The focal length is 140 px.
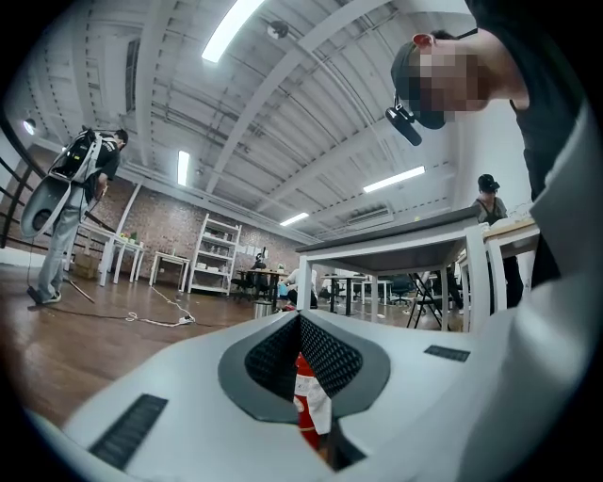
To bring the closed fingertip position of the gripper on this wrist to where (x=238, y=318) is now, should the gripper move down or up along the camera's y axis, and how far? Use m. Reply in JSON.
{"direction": "down", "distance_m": 1.034}

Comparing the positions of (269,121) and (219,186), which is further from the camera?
(219,186)

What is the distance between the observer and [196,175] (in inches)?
127.63

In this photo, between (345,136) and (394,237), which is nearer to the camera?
(394,237)

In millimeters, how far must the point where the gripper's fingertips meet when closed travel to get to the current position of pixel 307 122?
2743

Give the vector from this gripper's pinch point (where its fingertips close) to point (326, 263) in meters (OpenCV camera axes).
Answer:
(0.179, 0.122, 0.829)

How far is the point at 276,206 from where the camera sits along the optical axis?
4.614 meters

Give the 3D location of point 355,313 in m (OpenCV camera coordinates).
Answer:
(1.130, 1.529, 2.509)

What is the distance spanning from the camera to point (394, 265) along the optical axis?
106.6cm

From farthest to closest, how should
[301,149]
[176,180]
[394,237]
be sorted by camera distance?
1. [176,180]
2. [301,149]
3. [394,237]

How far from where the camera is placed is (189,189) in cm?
324.6

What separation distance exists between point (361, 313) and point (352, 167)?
10.347ft

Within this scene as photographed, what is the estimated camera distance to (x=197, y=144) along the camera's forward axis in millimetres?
2319

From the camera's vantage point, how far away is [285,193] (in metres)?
3.517

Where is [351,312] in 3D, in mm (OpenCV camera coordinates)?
(1124, 1589, 2698)

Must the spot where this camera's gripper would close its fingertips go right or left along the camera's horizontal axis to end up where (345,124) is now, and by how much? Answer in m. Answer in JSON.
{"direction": "right", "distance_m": 0.775}

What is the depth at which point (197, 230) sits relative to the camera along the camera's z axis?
3544 millimetres

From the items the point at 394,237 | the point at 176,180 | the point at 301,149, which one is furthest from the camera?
the point at 176,180

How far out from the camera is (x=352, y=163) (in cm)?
274.6

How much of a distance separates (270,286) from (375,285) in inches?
76.72

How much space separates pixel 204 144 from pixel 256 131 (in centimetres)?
122.2

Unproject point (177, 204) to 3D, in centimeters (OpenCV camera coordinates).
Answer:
(-341.5, -91.8, 324.5)

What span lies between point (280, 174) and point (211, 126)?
182.0cm

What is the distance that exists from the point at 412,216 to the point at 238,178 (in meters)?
5.518

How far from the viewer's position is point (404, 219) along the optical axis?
13.804ft

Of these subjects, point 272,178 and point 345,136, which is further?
point 272,178

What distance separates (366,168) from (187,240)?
15.988 feet
